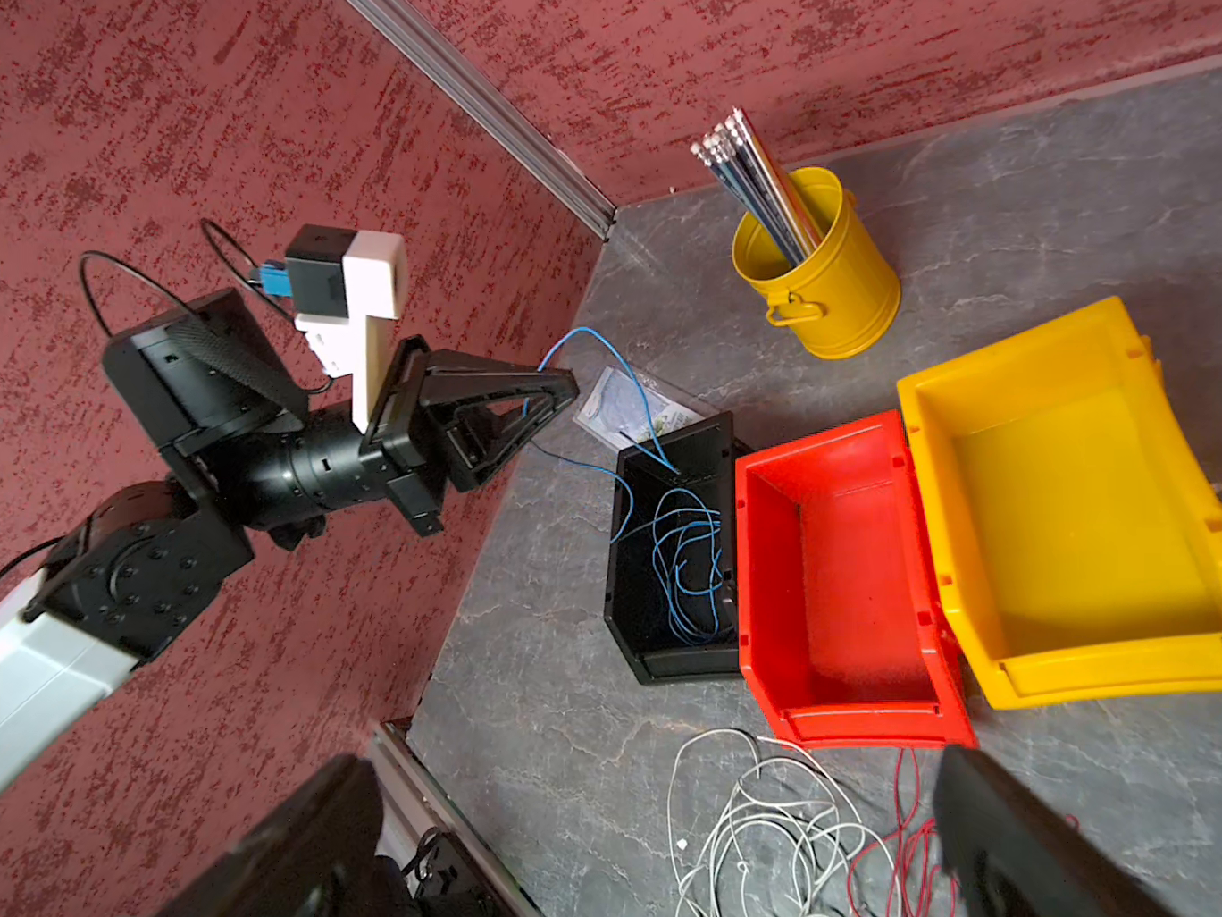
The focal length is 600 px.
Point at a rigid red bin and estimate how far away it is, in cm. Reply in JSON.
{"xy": [851, 660], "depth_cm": 41.6}
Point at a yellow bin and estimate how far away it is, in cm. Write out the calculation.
Position in the image: (833, 298)
Opposite edges: (765, 300), (869, 236)
Span in pixels = sqrt((869 - 765)^2 + (300 - 236)^2) = 122 px
True span: about 8.9 cm
Depth = focal length * true span / span in pixels = 600 * 8.9 / 122 = 43.8 cm
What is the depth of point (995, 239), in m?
0.464
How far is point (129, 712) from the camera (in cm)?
59.9
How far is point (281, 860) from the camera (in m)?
0.075
